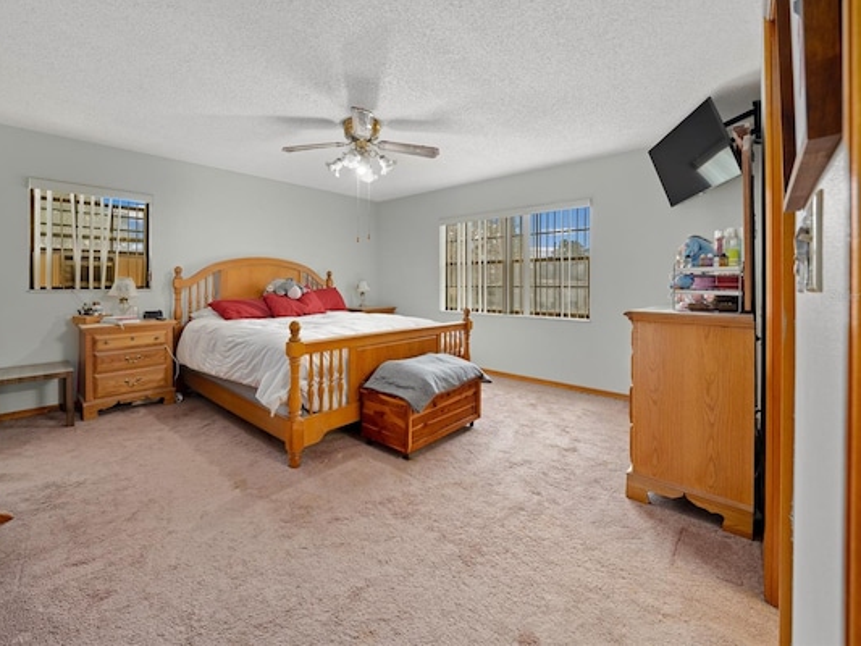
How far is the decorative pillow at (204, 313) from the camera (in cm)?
440.0
